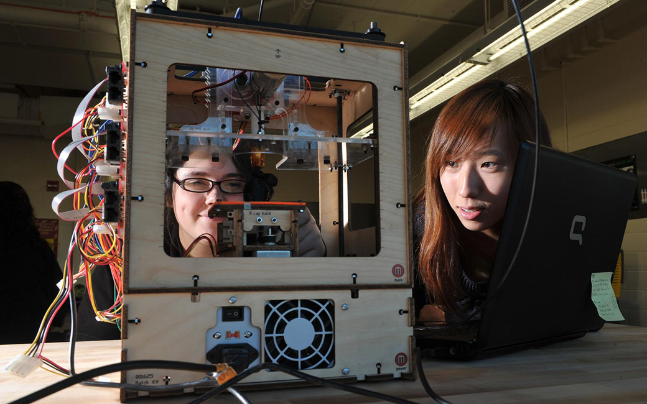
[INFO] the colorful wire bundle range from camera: 89.1 centimetres
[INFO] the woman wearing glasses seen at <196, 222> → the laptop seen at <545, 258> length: 62.2 centimetres
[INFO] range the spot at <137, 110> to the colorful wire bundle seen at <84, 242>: 22.5 centimetres
